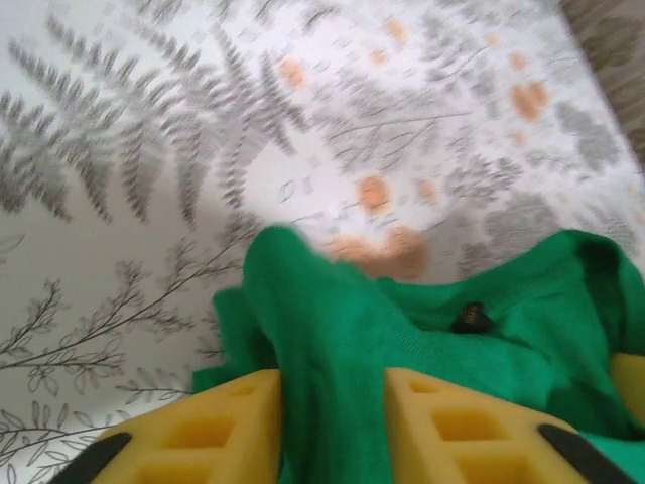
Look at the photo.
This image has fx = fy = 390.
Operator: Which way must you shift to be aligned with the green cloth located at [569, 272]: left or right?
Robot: Right
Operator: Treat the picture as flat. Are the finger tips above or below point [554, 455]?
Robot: Above
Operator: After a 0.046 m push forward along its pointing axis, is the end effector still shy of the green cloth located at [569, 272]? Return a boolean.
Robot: True
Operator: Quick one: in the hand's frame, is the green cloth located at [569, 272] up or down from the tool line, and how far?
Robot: 0.026 m down
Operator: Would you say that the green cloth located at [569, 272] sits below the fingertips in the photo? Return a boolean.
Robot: False
